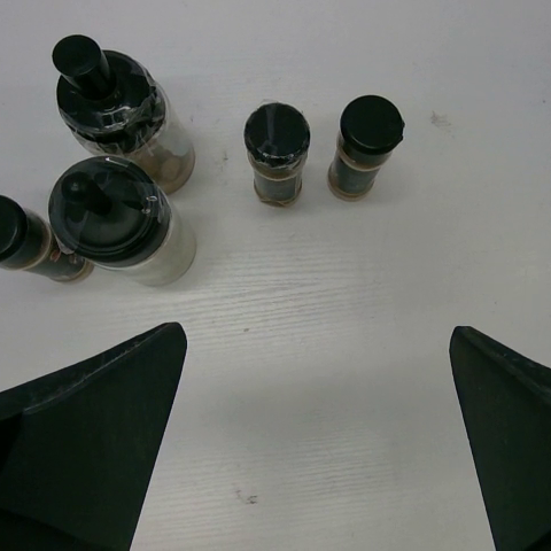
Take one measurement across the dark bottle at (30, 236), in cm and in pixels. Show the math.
Real span: about 3.5 cm
Edges: (23, 270), (36, 215)
Apparent span = sqrt((36 - 23)^2 + (270 - 215)^2) = 57 px
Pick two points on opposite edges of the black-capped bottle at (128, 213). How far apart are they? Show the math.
Real span: about 5.9 cm
Edges: (102, 267), (147, 175)
Apparent span = sqrt((147 - 102)^2 + (267 - 175)^2) = 102 px
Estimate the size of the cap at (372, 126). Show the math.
Real span: about 4.0 cm
Edges: (349, 103), (393, 147)
Apparent span = sqrt((393 - 349)^2 + (147 - 103)^2) = 62 px
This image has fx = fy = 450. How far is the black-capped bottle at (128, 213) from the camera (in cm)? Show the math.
Distance from the camera = focal length * real span / apparent span = 450 * 5.9 / 102 = 26.0 cm
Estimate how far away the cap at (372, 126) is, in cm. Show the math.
Distance from the camera = focal length * real span / apparent span = 450 * 4.0 / 62 = 29.0 cm
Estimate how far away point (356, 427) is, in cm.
35.7
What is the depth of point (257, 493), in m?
0.34
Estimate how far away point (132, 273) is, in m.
0.29
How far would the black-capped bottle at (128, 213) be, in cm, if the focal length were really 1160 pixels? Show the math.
Distance from the camera = focal length * real span / apparent span = 1160 * 5.9 / 102 = 67.1 cm
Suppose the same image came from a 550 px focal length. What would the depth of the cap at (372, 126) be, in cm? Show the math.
Distance from the camera = focal length * real span / apparent span = 550 * 4.0 / 62 = 35.5 cm
